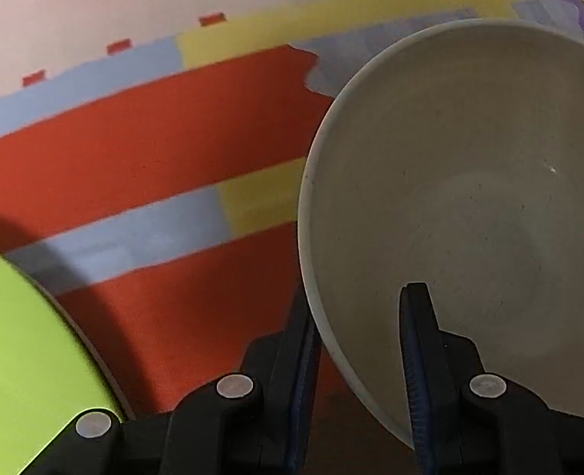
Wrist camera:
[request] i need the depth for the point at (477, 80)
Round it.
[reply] roughly 5 in
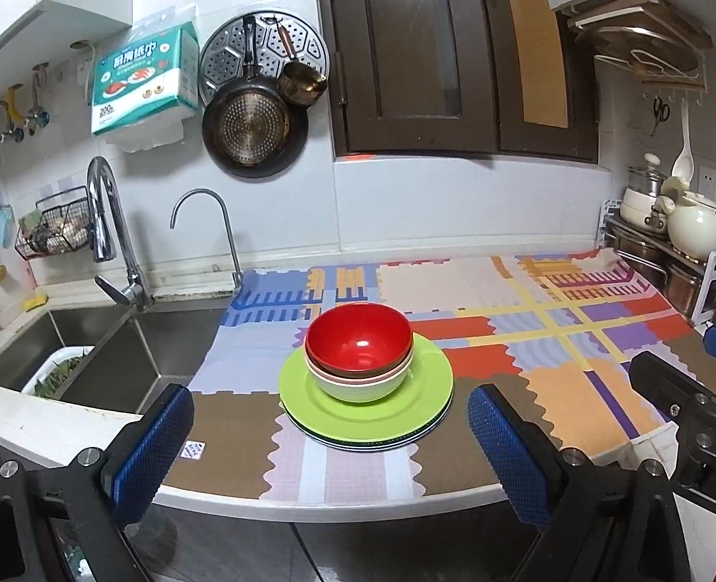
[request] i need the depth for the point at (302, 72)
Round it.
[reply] roughly 21 in
